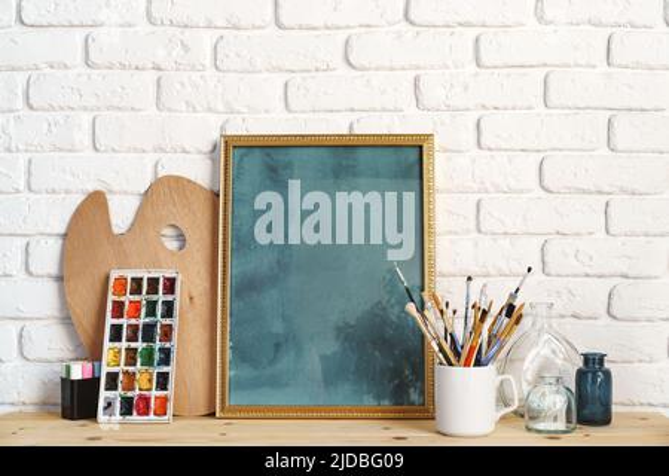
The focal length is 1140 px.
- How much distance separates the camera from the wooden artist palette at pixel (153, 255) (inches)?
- 62.2 in
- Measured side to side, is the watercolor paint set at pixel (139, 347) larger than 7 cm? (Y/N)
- Y
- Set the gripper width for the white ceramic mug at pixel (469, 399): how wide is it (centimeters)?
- 10.2 cm
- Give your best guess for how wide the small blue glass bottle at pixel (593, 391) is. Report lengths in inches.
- 1.8 in
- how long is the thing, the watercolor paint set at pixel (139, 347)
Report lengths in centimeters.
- 20.5 cm
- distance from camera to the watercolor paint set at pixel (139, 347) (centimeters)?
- 153.7 cm
